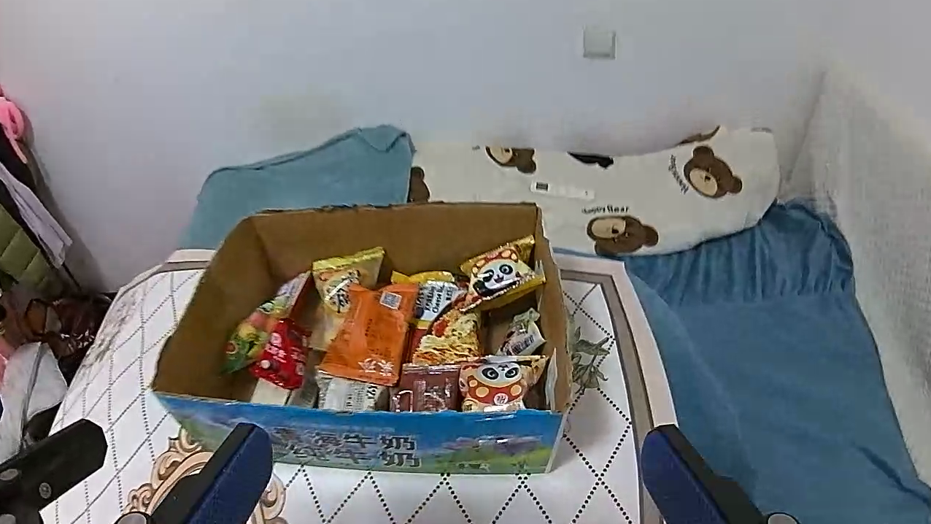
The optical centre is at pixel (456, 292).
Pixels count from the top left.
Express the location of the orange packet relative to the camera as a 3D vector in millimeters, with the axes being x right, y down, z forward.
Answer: [-79, 45, 399]
